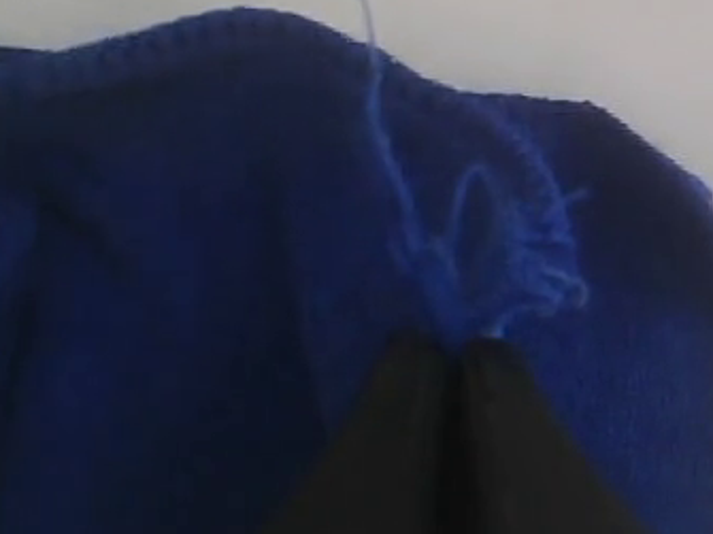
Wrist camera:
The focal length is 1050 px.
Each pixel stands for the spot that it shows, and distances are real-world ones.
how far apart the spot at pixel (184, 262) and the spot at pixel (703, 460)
Estimated: 0.100 metres.
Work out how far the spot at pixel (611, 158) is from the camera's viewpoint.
Roughly 0.197 metres from the viewpoint.
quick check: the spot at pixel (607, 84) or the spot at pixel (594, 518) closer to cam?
The spot at pixel (594, 518) is closer.
